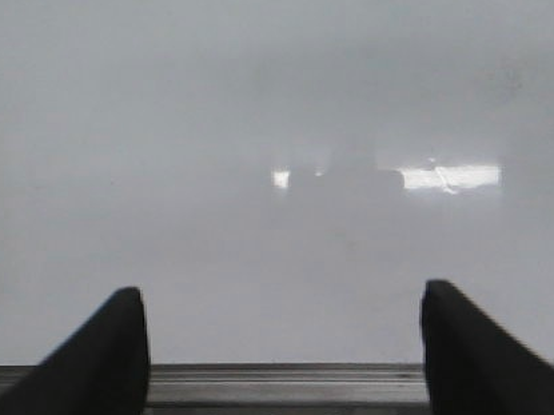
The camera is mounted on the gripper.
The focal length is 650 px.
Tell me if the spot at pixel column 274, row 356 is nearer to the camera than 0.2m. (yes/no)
no
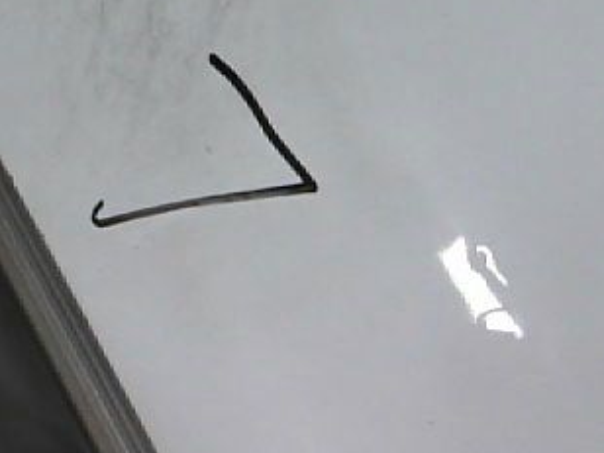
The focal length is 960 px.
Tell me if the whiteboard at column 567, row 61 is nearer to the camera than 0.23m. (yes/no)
no
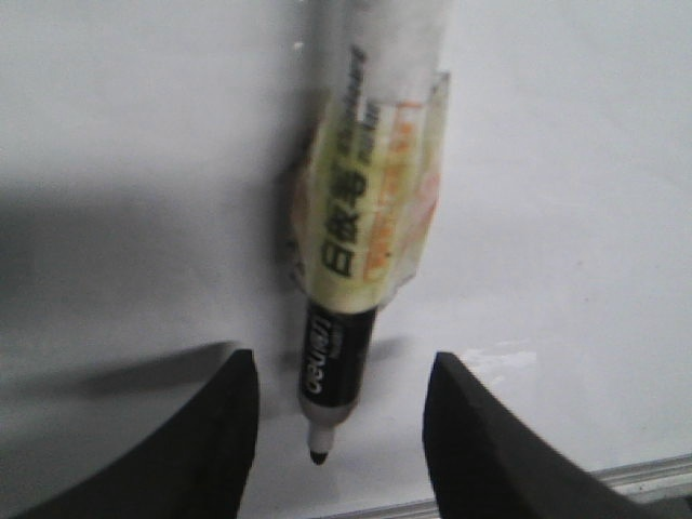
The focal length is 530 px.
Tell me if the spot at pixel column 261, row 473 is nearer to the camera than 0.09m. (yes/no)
no
